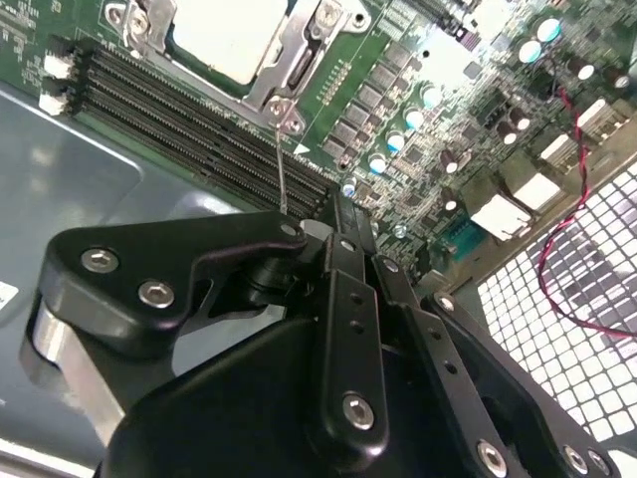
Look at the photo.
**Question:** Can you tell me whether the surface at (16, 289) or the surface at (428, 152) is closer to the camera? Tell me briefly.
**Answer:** The surface at (16, 289) is the nearer one.

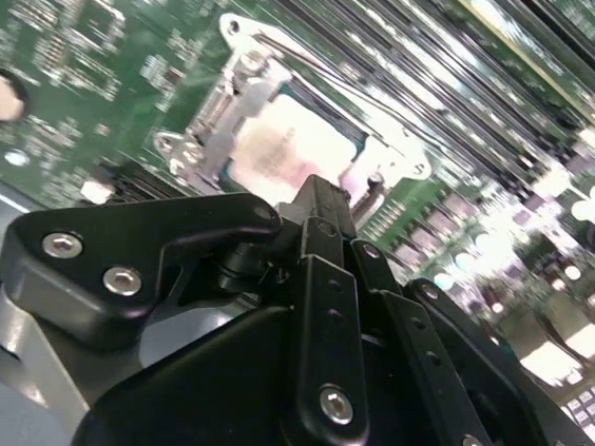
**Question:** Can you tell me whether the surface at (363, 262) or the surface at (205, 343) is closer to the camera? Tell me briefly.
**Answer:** The surface at (205, 343) is the nearer one.

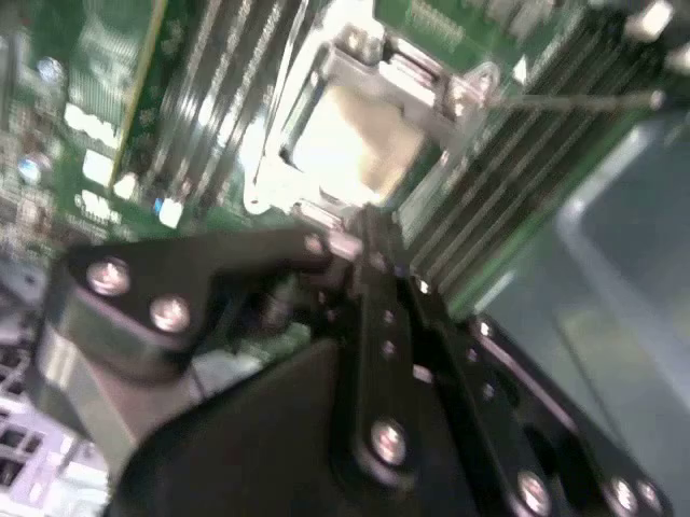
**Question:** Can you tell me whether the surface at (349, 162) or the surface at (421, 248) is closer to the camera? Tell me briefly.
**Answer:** The surface at (349, 162) is the nearer one.

